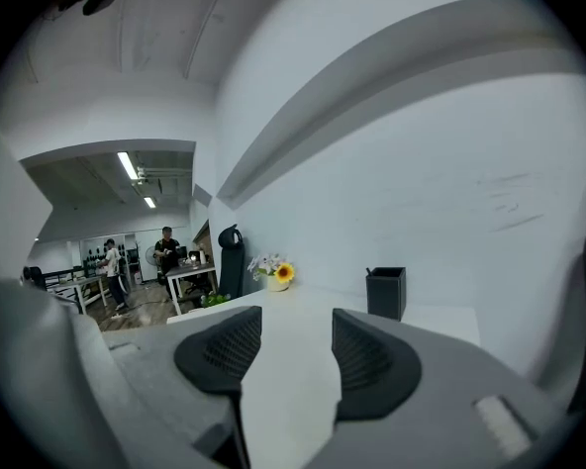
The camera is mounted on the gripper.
(1) Depth to the point at (379, 272), please. [m] Answer in JSON.
Solution: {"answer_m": 0.377}
(2) The point at (324, 301) to the point at (371, 159), how far? [m] Answer in JSON.
Solution: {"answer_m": 0.499}
(3) Is the point at (324, 301) at less than 0.2 m from the camera? Answer in JSON.
Solution: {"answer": false}
(4) I want to know how far the point at (313, 215) is from the camera. [m] Answer in JSON.
Solution: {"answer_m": 0.622}
(5) Checking: how far is the point at (371, 159) from my camera right now? [m] Answer in JSON.
Solution: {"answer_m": 0.404}
(6) Determine whether the point at (312, 202) is positioned farther from the camera than the point at (408, 313). Answer in JSON.
Solution: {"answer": true}
(7) Depth estimate for the point at (266, 333), please. [m] Answer in JSON.
Solution: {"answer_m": 0.355}
